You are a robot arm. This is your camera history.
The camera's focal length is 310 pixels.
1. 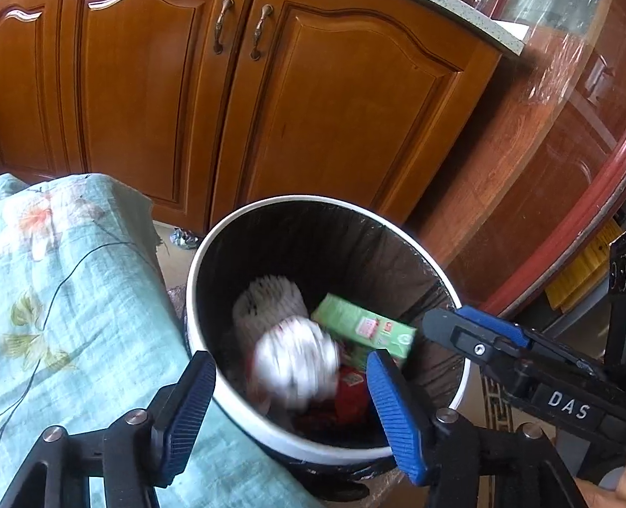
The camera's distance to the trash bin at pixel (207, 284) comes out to 19 cm.
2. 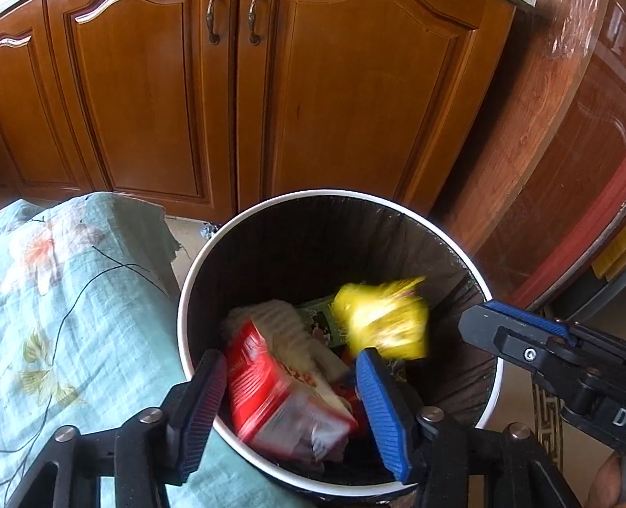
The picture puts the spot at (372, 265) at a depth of 27 cm.
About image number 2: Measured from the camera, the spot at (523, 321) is 11 cm away.
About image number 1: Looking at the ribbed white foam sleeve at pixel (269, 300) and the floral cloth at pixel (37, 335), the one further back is the ribbed white foam sleeve.
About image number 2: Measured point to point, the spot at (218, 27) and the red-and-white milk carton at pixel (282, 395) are 55 cm apart.
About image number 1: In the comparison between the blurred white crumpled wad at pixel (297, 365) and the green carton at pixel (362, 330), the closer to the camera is the blurred white crumpled wad.
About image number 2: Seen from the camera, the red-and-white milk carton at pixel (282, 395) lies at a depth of 15 cm.
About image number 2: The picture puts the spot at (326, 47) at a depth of 45 cm.
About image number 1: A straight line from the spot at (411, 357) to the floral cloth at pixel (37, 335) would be 28 cm long.
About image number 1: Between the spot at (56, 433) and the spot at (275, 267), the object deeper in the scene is the spot at (275, 267).
